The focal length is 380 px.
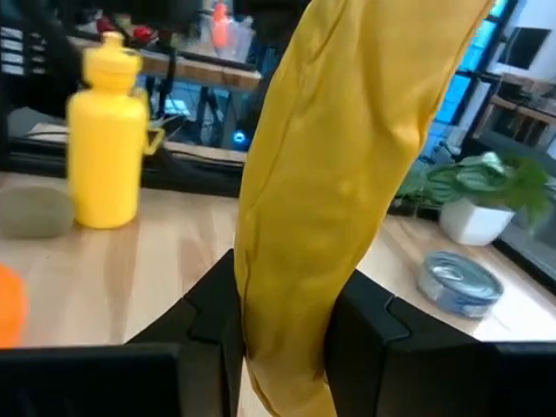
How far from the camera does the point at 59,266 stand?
0.331m

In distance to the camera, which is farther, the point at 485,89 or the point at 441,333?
the point at 485,89

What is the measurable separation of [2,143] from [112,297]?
276 millimetres

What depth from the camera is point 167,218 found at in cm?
44.9

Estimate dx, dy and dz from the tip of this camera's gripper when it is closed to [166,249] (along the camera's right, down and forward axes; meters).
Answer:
(-0.122, 0.027, 0.286)

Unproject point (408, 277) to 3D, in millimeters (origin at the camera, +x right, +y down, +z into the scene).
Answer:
(157, 84, 471)

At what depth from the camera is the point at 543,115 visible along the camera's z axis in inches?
120.70

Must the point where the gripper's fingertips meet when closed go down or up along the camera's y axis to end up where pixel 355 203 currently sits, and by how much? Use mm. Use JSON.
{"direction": "up", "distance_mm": 18}

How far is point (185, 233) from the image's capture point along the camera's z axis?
431 millimetres

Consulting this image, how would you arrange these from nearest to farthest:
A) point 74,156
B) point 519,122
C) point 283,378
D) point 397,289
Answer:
1. point 283,378
2. point 74,156
3. point 397,289
4. point 519,122

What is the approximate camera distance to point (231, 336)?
0.069m

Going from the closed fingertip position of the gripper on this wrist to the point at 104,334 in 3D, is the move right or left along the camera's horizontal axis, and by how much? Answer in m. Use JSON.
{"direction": "left", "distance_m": 0.136}

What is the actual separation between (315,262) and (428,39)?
0.043m

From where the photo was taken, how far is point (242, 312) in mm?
83

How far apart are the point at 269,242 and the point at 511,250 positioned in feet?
2.056

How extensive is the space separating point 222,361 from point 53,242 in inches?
14.33

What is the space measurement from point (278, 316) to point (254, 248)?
0.62 inches

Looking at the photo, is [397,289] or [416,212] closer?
[397,289]

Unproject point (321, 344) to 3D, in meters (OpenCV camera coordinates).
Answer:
(0.009, 0.030, 0.084)

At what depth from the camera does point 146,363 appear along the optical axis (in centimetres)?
3.4

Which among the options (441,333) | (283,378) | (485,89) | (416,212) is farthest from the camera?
(485,89)

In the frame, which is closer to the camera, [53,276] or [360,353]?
[360,353]

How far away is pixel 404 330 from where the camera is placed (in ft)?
0.214

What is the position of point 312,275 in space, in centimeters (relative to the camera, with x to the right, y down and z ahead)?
(0.7, 1.3, 7.6)

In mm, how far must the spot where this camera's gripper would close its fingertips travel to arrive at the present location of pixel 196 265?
292

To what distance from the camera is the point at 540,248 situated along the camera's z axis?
2.899 meters

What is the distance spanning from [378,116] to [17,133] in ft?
1.914
